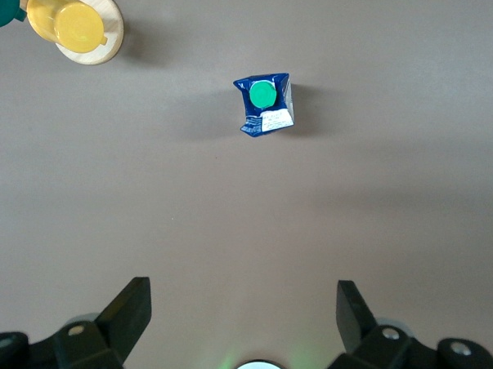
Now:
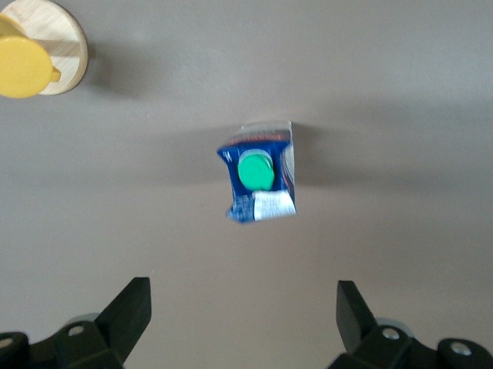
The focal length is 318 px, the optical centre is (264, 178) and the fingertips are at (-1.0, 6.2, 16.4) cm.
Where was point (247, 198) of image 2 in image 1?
[256, 118]
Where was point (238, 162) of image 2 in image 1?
[249, 88]
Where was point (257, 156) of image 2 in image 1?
[264, 82]
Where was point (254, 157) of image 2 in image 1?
[262, 83]
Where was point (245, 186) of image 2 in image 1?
[255, 106]
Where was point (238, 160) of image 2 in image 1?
[249, 87]
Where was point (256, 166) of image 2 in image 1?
[263, 89]
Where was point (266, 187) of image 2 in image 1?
[270, 104]
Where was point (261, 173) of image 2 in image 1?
[267, 94]
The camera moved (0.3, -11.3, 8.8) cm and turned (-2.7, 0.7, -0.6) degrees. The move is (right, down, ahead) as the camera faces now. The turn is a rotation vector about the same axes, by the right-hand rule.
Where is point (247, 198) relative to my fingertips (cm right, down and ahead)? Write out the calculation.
Match in image 1: (256, 118)
Lens distortion: small
Corrected for the turn = (256, 118) rotated by (2.7, -0.7, 0.6) degrees = (253, 102)
Shift in y = 102 - 198 = -96 px
Pixels from centre = 102 - 178 = -76 px
Depth = (focal length * move down - pixels from centre * move ahead) / shift = (318 * (-11.3) - (-76) * 8.8) / (-96) = (-3593.4 - (-668.8)) / (-96) = -2924.6 / (-96) = 30.5 cm
Right of the camera = (x - centre x) * depth / focal length = (247 - 264) * 30.5 / 318 = -1.6 cm
Down from the camera = (y - centre y) * depth / focal length = (198 - 178) * 30.5 / 318 = 1.9 cm
Offset = (right, down, depth) - fingertips = (-1.6, 1.9, 30.5) - (-1.0, 6.2, 16.4) = (-0.6, -4.3, 14.1) cm
Between the fingers? no
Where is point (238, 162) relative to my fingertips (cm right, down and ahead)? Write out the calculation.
Match in image 1: (249, 88)
Lens distortion: small
Corrected for the turn = (249, 88) rotated by (2.7, -0.7, 0.6) degrees = (246, 71)
Shift in y = 71 - 162 = -91 px
Pixels from centre = 71 - 178 = -107 px
Depth = (focal length * move down - pixels from centre * move ahead) / shift = (318 * (-11.3) - (-107) * 8.8) / (-91) = (-3593.4 - (-941.6)) / (-91) = -2651.8 / (-91) = 29.1 cm
Right of the camera = (x - centre x) * depth / focal length = (238 - 264) * 29.1 / 318 = -2.4 cm
Down from the camera = (y - centre y) * depth / focal length = (162 - 178) * 29.1 / 318 = -1.5 cm
Offset = (right, down, depth) - fingertips = (-2.4, -1.5, 29.1) - (-1.0, 6.2, 16.4) = (-1.4, -7.7, 12.7) cm
Between the fingers? no
